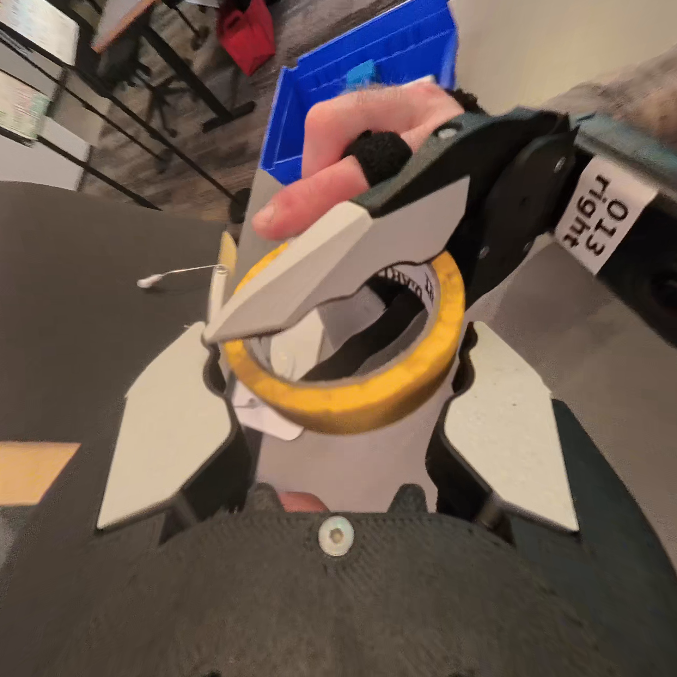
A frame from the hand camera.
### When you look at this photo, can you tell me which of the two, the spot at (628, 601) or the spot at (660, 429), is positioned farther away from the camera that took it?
The spot at (660, 429).

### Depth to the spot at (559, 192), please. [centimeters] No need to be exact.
13 centimeters.

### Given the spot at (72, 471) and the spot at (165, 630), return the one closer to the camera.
The spot at (165, 630).

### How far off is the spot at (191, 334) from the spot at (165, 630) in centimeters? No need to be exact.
9 centimeters.

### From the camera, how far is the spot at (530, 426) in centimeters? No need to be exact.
7 centimeters.

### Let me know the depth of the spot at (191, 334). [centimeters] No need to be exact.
11 centimeters.

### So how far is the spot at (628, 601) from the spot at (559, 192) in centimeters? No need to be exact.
15 centimeters.

